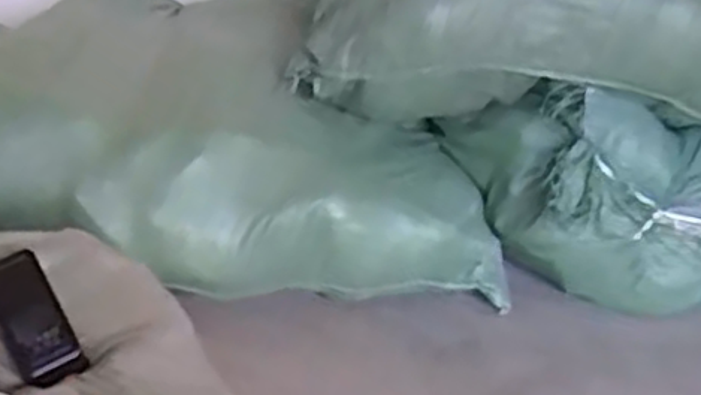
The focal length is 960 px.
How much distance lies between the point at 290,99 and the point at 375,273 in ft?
1.153

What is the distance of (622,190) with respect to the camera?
1353mm

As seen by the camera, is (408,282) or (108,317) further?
(408,282)

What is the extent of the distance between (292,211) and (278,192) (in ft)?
0.119

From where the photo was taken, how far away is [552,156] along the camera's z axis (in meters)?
1.402

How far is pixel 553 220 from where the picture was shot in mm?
1319

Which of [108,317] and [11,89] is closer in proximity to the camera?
[108,317]

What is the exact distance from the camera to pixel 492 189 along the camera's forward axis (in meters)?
1.499

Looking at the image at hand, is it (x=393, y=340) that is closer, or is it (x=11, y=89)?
(x=393, y=340)

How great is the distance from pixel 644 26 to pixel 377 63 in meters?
0.393

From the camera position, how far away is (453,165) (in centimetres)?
152.5

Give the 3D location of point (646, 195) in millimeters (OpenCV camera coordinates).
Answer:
(428, -3, 1371)

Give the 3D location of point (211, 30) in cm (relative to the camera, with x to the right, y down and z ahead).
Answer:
(-25.3, -30.4, 176.6)

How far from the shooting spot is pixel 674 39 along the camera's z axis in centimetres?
135.1

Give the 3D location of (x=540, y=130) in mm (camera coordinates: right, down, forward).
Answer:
(284, -99, 1423)

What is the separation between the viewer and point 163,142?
4.561 ft

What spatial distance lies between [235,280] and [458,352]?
12.89 inches

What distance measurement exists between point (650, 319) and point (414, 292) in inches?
14.10

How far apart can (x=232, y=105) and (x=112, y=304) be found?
0.758 m

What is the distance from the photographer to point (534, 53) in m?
1.369

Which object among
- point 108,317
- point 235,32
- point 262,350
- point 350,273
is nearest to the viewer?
point 108,317

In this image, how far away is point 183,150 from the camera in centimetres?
137.2

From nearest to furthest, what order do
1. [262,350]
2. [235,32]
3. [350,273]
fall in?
1. [262,350]
2. [350,273]
3. [235,32]
